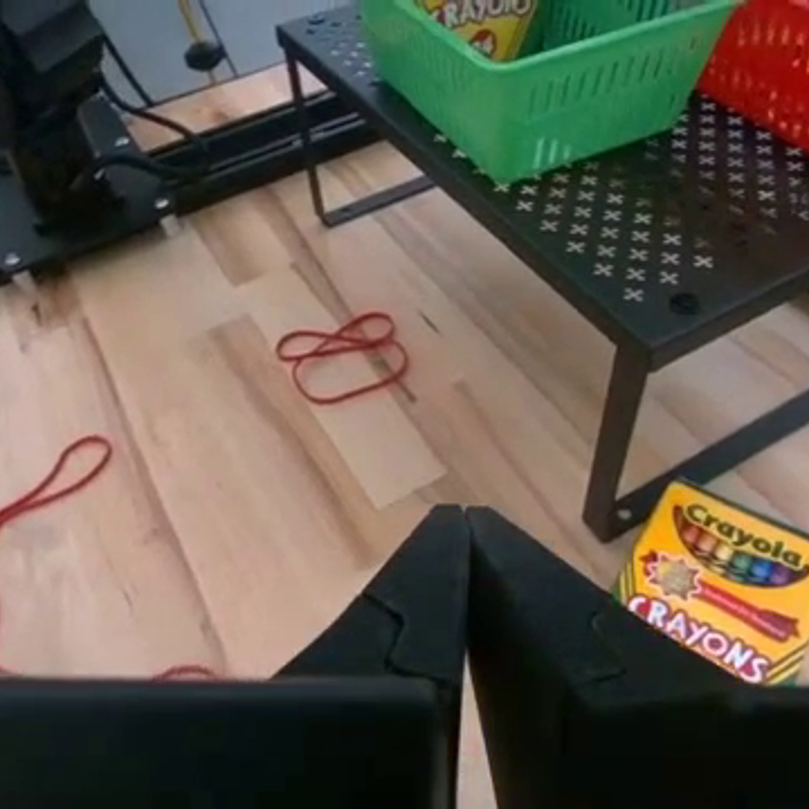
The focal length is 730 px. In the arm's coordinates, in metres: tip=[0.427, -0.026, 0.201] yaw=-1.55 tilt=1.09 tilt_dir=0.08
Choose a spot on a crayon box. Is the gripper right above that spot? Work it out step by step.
Crayon box: at (724, 578)
Spot straight below the gripper: below the picture
Gap right in the picture ≈ 0.099 m
Gap up in the picture ≈ 0.087 m
Picture right, in the arm's axes = (cos(yaw), sin(yaw)) = (cos(-1.55), sin(-1.55)) = (0.021, -1.000)
Picture up, in the arm's axes = (-sin(yaw), cos(yaw)) = (1.000, 0.021)
Move = gap right × picture right + gap up × picture up = 0.099 × (0.021, -1.000) + 0.087 × (1.000, 0.021) = (0.089, -0.097) m
Goal = tip + move = (0.427, -0.026) + (0.089, -0.097) = (0.516, -0.123) m
Length of the move = √(0.089² + (-0.097)²) = 0.132 m
Lined up (within 0.02 m)? 0.132 ≥ 0.02, so no
